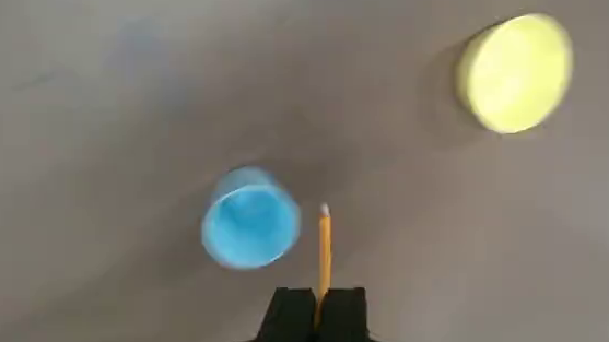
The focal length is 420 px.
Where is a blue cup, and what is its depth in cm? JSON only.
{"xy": [250, 227], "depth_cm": 42.2}
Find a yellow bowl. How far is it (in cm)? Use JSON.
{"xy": [515, 67], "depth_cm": 47.3}
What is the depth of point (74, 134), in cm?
36.5
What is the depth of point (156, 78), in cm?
37.0
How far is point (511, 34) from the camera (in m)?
0.455
